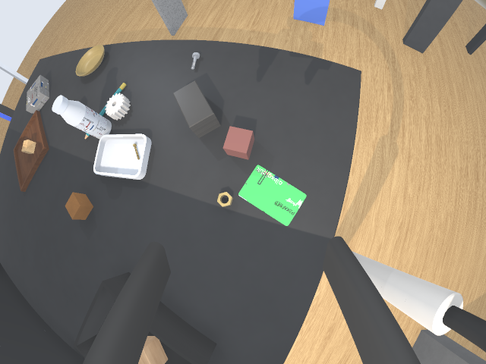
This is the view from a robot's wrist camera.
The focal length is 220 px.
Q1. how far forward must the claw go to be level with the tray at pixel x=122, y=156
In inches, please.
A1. 11

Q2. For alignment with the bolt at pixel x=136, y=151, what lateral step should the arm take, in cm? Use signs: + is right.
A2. -18

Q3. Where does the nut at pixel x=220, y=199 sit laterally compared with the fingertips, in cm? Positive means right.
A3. -3

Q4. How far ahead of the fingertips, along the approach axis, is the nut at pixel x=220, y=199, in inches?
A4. 9

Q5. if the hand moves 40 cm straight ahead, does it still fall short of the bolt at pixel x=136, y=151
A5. No

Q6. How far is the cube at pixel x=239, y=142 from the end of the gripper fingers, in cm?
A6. 23

